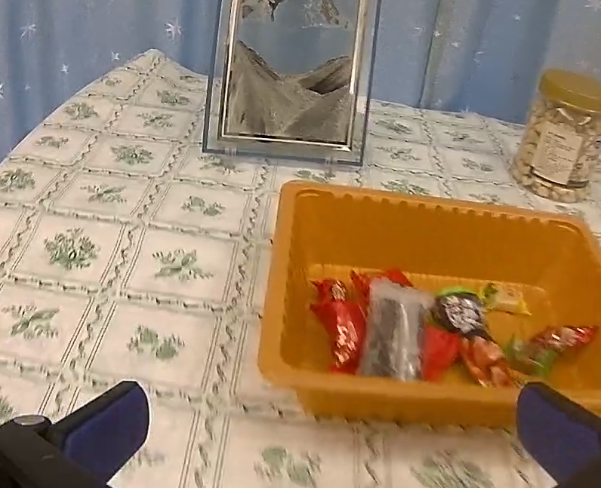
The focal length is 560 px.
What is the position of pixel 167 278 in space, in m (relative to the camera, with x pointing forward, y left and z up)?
(0.445, 0.107, -0.028)

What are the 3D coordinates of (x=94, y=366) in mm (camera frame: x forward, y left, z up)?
(362, 141, -83)

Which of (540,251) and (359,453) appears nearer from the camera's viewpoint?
(359,453)

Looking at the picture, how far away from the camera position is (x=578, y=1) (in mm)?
748

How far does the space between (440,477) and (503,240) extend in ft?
0.747

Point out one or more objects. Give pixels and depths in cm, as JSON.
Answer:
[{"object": "floral tablecloth", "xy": [84, 256], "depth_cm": 45.3}, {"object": "orange plastic tray", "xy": [500, 226], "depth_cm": 46.2}, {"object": "gold lid", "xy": [577, 89], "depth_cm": 57.5}]

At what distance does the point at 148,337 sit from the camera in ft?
1.286

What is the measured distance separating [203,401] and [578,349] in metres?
0.290

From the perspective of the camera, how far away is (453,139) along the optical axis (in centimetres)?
73.5

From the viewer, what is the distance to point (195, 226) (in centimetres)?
49.8

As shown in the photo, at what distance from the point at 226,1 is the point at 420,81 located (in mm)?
371

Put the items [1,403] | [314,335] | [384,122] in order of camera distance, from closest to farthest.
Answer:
[1,403] < [314,335] < [384,122]

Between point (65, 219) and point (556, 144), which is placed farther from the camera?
point (556, 144)

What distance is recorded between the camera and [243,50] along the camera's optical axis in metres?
0.573

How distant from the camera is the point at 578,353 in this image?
405 mm

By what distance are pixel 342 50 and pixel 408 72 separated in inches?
10.37

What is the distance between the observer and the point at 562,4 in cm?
75.9

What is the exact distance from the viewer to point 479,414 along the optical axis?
1.093 ft
